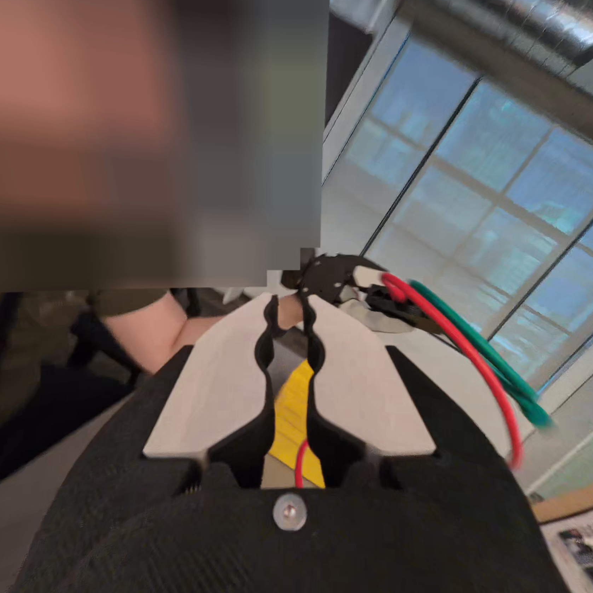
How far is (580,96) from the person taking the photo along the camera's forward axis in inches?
90.91

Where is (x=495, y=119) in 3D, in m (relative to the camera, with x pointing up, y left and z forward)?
(1.540, -1.743, 2.608)

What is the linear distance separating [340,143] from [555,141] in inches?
72.29

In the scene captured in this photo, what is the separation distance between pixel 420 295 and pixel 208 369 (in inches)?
8.02

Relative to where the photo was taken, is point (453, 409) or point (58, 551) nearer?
point (58, 551)

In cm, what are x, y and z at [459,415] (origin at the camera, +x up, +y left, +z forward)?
(-3.0, -4.1, 7.1)

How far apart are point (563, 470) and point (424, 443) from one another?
156.08 inches

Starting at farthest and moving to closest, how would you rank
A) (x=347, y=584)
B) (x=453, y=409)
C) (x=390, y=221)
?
(x=390, y=221) > (x=453, y=409) > (x=347, y=584)

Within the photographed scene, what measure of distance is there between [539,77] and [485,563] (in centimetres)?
344.6

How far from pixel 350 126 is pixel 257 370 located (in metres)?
3.16

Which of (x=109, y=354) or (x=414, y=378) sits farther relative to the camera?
(x=109, y=354)

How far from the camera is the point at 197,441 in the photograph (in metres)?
0.06

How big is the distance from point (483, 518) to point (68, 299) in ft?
1.49

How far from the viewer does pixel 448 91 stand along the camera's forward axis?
2635 mm

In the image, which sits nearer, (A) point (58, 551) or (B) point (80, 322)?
(A) point (58, 551)

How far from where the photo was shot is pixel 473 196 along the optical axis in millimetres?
2746

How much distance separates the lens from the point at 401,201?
9.379 ft

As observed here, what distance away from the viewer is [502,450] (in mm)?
2964

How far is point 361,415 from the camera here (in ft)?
0.23

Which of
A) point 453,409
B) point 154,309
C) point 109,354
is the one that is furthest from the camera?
point 109,354

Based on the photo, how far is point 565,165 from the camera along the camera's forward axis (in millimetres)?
2576

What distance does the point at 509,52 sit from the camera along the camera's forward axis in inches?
91.49

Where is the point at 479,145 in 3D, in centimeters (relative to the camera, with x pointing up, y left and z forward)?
(135.3, -164.7, 266.5)
